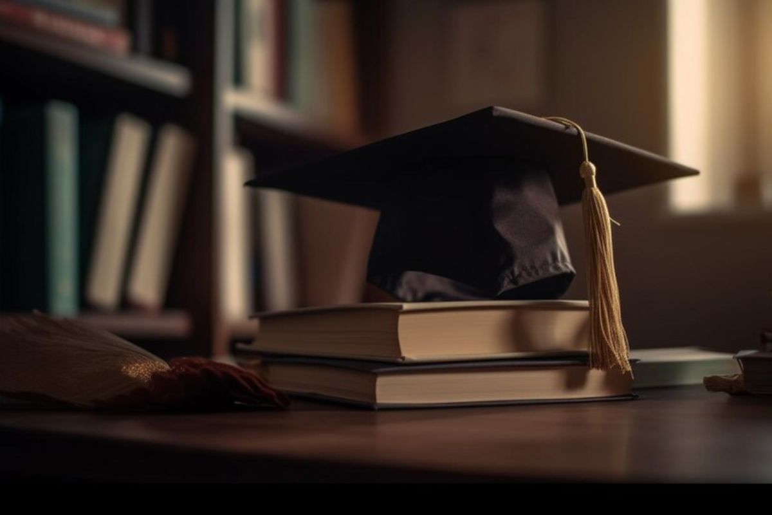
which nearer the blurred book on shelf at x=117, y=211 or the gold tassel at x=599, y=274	gold tassel
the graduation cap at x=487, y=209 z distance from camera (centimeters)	105.2
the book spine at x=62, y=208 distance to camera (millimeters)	1646
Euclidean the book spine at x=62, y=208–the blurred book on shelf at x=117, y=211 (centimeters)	9.5
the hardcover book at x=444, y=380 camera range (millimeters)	966
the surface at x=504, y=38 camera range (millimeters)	2196
